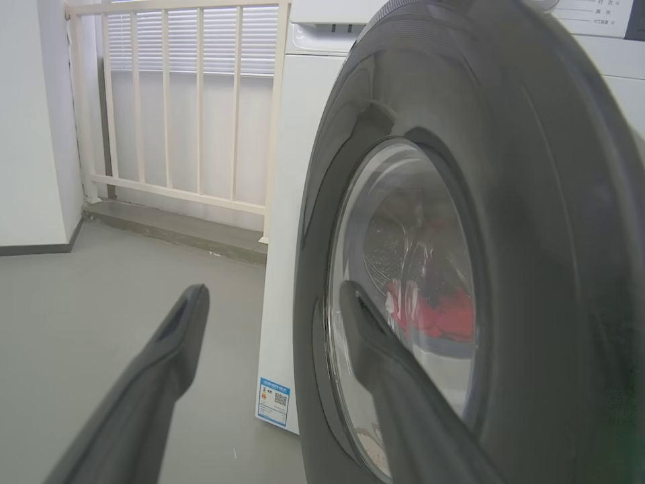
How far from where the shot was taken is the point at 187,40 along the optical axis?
135.7 centimetres

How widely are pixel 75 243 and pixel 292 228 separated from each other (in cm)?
156.1

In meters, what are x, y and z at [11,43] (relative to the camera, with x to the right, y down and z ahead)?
(-1.172, -0.764, 1.090)

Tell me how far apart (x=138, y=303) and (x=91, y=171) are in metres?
1.108

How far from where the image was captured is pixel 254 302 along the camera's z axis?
3.984 ft

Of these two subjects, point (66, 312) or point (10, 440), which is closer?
point (10, 440)

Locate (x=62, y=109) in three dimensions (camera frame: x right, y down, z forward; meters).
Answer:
(-1.201, -0.622, 1.383)

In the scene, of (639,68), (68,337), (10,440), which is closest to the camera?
(639,68)

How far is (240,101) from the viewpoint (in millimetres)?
1388

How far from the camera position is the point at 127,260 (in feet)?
4.607

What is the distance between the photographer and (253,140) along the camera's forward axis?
143.9 cm

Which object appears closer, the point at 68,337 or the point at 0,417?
the point at 0,417

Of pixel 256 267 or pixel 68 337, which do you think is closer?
pixel 68 337

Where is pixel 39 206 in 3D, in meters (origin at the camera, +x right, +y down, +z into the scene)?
(-1.263, -0.166, 1.314)

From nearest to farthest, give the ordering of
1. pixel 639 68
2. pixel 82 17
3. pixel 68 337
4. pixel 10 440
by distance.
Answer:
1. pixel 639 68
2. pixel 10 440
3. pixel 68 337
4. pixel 82 17

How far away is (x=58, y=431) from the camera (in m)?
0.596

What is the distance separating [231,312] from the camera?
44.68 inches

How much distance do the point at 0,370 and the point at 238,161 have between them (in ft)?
3.735

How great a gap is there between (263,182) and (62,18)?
117.1 cm

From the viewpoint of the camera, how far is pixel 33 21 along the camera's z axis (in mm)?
1103

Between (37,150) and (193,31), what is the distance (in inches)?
32.65

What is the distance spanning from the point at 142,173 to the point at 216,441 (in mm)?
1474

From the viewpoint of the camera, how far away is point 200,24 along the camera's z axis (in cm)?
130.6
